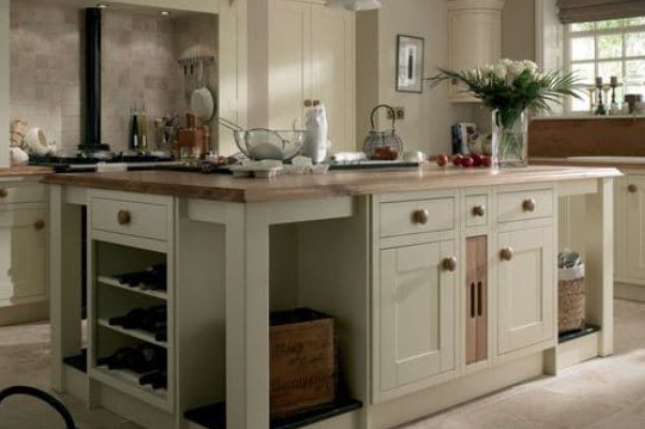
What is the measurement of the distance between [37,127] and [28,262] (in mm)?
968

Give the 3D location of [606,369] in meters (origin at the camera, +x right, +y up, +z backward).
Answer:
(1.25, -0.68, -3.65)

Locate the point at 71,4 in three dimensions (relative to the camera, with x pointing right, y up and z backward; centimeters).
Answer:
(-154, 129, -509)

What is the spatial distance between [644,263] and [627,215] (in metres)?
0.31

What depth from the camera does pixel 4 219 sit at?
452cm

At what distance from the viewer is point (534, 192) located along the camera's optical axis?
11.1 ft

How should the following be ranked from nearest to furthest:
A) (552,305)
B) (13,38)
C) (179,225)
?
(179,225), (552,305), (13,38)

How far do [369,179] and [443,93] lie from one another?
4407 mm

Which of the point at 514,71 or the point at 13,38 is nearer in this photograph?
the point at 514,71

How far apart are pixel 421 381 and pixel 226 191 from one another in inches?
40.6

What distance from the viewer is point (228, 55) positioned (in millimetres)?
5462

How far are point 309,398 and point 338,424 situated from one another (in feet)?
0.46

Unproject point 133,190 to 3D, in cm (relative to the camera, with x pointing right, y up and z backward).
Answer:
(-64, 8, -281)

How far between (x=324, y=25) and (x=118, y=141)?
1.82 m

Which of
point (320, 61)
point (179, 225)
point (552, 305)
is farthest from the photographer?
point (320, 61)

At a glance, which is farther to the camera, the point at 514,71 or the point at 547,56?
the point at 547,56

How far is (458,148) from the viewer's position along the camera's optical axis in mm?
7057

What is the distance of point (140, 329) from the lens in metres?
2.91

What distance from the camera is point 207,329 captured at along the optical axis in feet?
9.03

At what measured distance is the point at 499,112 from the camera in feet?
12.5

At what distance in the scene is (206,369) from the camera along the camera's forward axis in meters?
2.76

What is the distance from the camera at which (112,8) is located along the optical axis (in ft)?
17.2

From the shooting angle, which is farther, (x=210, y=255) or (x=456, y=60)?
(x=456, y=60)
